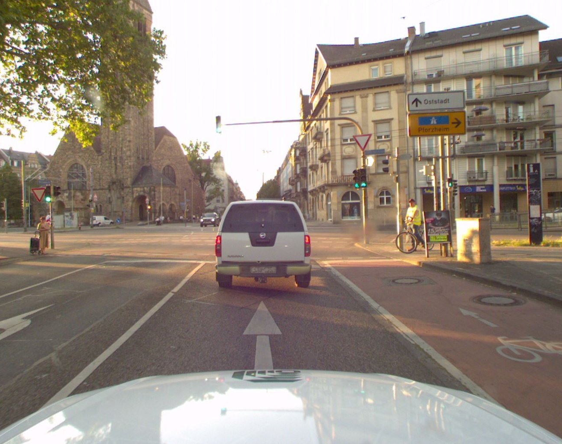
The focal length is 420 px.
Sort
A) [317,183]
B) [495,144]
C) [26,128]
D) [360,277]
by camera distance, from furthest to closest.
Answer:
1. [317,183]
2. [495,144]
3. [26,128]
4. [360,277]

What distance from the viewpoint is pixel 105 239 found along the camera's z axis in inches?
1119

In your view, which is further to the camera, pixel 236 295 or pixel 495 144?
pixel 495 144

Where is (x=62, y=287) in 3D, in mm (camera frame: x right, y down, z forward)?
(-4830, 1405, 9011)

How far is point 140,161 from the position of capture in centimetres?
7657

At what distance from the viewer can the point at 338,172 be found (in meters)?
49.5

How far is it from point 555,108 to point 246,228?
49.6 meters

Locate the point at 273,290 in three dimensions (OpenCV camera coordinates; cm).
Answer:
(-17, 130, 803)

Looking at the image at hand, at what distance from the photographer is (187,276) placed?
31.7 ft

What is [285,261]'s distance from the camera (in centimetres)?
752

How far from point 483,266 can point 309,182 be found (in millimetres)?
63341

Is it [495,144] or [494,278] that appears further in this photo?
[495,144]

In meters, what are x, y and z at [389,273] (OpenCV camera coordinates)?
(2.44, 1.15, 9.73)

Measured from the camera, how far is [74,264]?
523 inches

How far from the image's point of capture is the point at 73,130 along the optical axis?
21374 mm

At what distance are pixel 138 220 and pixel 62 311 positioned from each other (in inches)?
2865

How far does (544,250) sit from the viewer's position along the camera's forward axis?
492 inches

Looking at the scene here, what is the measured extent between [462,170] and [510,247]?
33640mm

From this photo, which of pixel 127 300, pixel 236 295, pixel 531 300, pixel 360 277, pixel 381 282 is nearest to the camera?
pixel 531 300

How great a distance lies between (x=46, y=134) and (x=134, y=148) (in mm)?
53942

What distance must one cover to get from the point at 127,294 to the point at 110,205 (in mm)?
74112

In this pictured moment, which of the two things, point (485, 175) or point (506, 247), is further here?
point (485, 175)

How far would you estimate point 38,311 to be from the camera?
6.59 metres
